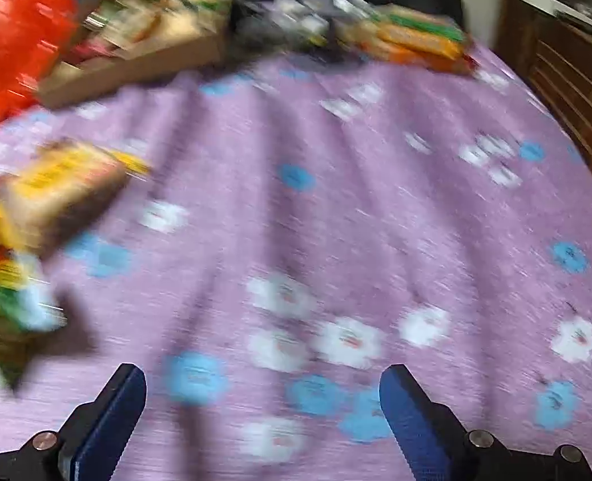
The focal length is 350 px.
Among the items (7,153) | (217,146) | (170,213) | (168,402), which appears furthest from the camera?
(7,153)

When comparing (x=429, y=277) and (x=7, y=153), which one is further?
(x=7, y=153)

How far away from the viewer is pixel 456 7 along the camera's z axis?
108.3cm

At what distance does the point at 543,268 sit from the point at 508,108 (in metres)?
0.194

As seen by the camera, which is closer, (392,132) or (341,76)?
(392,132)

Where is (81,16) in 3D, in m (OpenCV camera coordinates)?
(-0.284, -0.326, 0.351)

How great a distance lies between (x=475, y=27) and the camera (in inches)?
48.03

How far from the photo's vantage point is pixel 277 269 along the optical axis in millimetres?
158

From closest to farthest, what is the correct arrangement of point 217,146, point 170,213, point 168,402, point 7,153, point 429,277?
point 168,402 < point 429,277 < point 170,213 < point 217,146 < point 7,153

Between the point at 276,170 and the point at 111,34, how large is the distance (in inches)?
11.84

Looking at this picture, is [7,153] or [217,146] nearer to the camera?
[217,146]

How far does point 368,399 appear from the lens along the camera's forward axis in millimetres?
125

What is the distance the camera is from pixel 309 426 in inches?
4.63

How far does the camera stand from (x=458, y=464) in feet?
0.199

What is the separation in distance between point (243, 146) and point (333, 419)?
6.84 inches

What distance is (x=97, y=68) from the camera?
0.262m

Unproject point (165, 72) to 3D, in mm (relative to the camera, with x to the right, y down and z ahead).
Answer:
(-118, -162, 289)

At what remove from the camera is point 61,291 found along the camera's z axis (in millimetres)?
156

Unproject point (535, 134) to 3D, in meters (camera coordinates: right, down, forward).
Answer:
(0.208, -0.095, 0.244)

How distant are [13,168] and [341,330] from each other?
305mm

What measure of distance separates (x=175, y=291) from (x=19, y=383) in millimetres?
95

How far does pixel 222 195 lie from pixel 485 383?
0.166 metres

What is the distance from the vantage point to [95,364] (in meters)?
0.131
